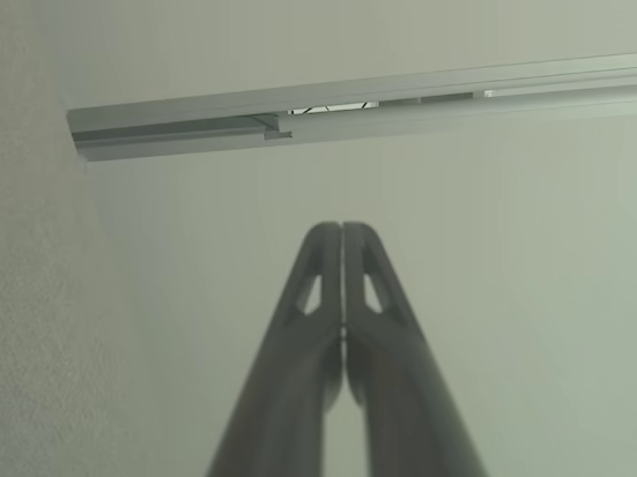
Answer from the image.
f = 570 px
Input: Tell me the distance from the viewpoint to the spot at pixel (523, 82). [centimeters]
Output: 64.1 cm from the camera.
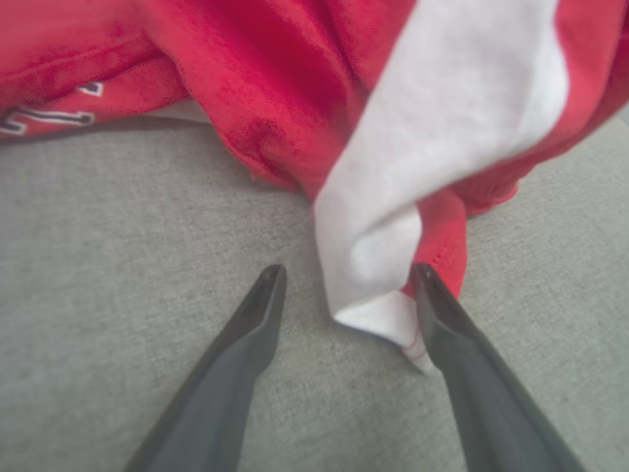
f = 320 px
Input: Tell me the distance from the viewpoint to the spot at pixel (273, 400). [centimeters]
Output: 8.6 cm from the camera.
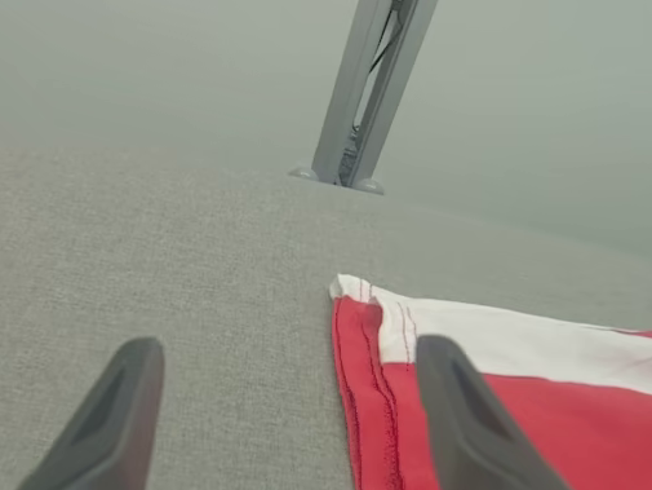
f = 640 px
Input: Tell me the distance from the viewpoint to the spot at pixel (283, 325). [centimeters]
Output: 27.3 cm from the camera.
